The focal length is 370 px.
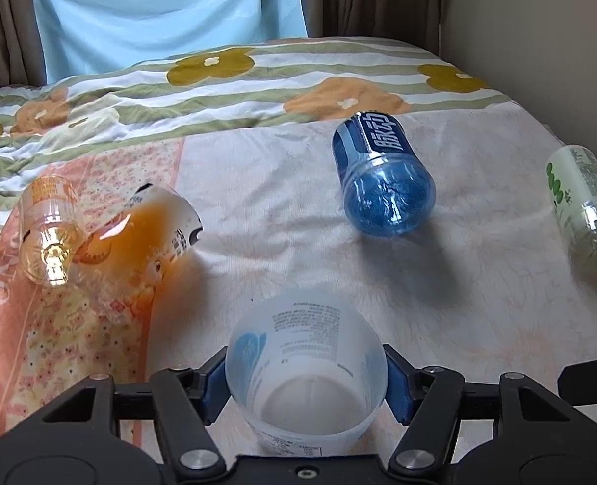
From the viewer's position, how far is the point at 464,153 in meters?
0.346

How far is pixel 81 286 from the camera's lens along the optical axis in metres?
0.188

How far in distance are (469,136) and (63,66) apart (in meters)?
1.639

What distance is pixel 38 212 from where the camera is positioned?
23.2 cm

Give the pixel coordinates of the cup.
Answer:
(306, 362)

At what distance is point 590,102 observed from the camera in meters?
0.669

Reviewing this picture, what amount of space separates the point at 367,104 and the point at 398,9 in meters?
0.799

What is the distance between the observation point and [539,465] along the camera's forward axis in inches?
1.88

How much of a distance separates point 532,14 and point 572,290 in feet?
3.314

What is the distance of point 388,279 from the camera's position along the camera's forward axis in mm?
240

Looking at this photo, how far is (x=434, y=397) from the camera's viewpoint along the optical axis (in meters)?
0.082

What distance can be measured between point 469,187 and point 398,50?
1.016 m

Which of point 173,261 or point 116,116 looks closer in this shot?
point 173,261

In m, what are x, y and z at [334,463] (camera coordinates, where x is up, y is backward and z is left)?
(-0.040, -0.057, -0.006)

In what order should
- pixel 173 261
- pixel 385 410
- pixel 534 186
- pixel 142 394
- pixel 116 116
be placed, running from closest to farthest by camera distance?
pixel 142 394 → pixel 385 410 → pixel 173 261 → pixel 534 186 → pixel 116 116

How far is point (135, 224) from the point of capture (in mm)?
208

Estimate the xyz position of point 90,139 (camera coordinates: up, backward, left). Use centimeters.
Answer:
(26.5, -77.9, 51.3)

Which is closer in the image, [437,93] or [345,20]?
[437,93]
